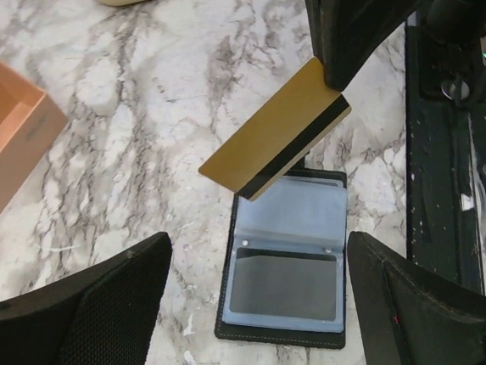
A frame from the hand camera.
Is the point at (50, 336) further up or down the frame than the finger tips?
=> The point at (50, 336) is further down in the frame.
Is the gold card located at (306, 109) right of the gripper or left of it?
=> Right, judging by the image.
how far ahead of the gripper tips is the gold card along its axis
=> About 3.3 inches, forward only.
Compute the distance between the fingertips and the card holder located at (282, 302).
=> 6.4 inches in a straight line.
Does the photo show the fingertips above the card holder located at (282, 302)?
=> Yes.
